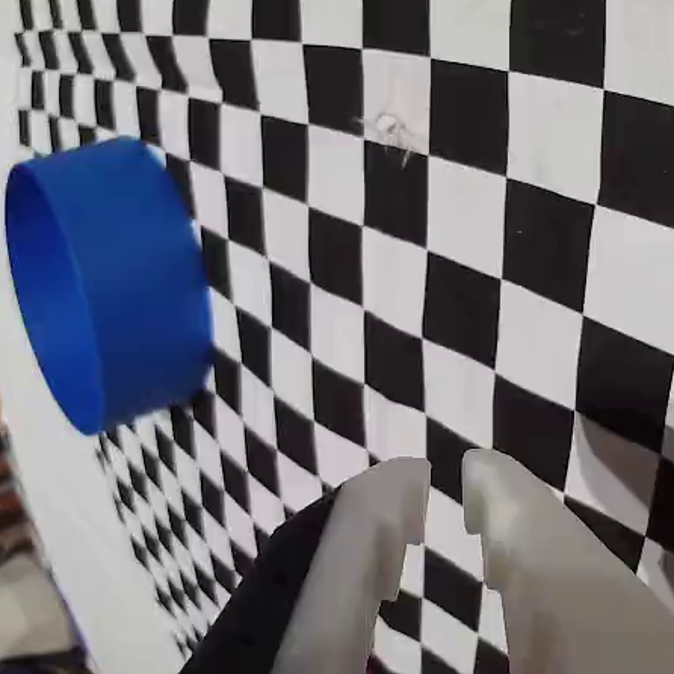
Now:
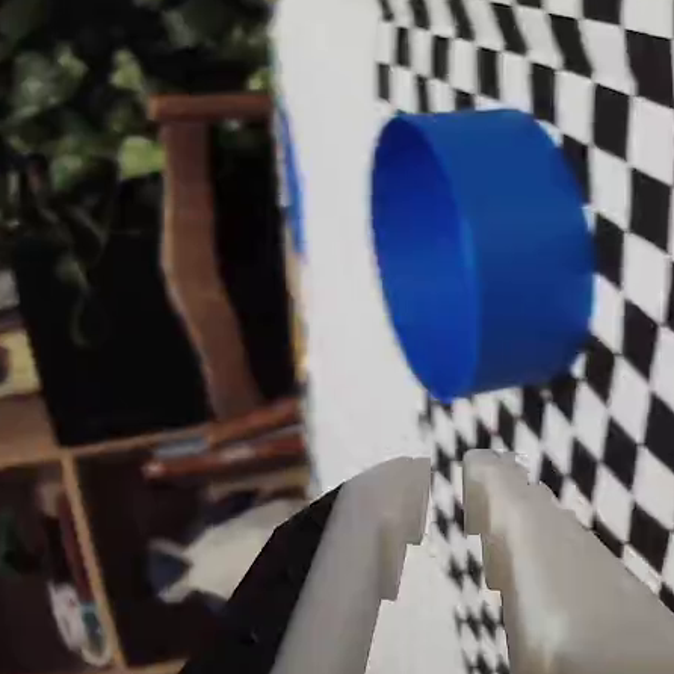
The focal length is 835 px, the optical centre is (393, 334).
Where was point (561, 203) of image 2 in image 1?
[168, 223]
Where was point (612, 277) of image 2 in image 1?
[222, 288]
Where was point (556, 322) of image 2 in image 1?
[177, 341]
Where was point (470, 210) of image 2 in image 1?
[77, 243]
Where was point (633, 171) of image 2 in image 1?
[225, 179]
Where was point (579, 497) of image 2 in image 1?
[237, 508]
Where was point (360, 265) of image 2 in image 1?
hidden
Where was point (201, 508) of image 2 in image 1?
out of view
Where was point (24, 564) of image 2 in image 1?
out of view
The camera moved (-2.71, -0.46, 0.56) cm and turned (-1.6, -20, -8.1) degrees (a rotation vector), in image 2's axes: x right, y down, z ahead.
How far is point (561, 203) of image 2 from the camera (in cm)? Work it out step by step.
Same point in image 1: (168, 223)
Lens distortion: too large to triangulate
Estimated depth ≈ 24.7 cm
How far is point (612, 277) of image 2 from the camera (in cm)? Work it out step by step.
Same point in image 1: (222, 288)
Lens distortion: too large to triangulate
Estimated depth ≈ 24.2 cm
